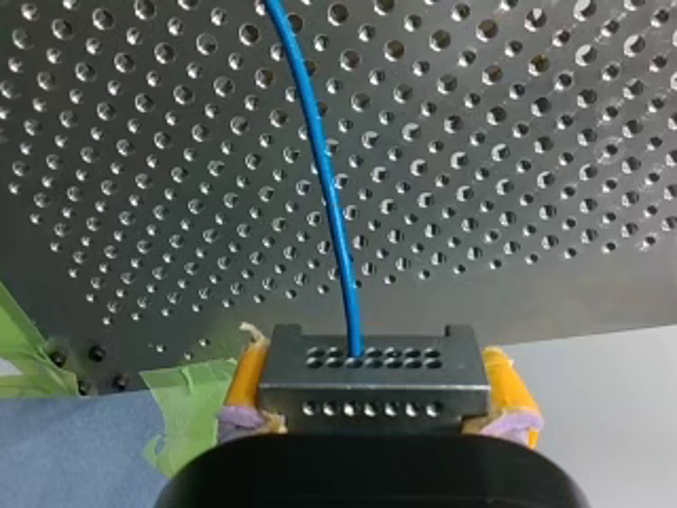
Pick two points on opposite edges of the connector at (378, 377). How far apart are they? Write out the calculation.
True size ≈ 4.0 cm
Opposite edges: (261, 377), (487, 377)
Size in pixels = 487 - 261 = 226 px
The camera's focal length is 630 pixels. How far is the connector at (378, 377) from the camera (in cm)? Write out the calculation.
Distance = focal length · true size / size in pixels = 630 · 4.0 / 226 = 11.2 cm
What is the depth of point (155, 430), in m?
0.531
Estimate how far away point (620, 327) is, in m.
0.384
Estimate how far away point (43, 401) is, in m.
0.525
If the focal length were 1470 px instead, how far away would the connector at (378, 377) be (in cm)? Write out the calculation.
Distance = focal length · true size / size in pixels = 1470 · 4.0 / 226 = 26.0 cm
